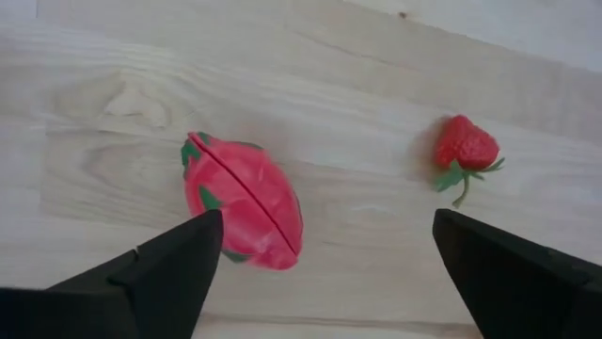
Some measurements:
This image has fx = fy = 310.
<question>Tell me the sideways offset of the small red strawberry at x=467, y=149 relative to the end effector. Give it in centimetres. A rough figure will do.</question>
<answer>Right by 8 centimetres.</answer>
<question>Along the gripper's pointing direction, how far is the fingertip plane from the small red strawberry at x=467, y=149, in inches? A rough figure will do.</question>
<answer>3 inches.</answer>
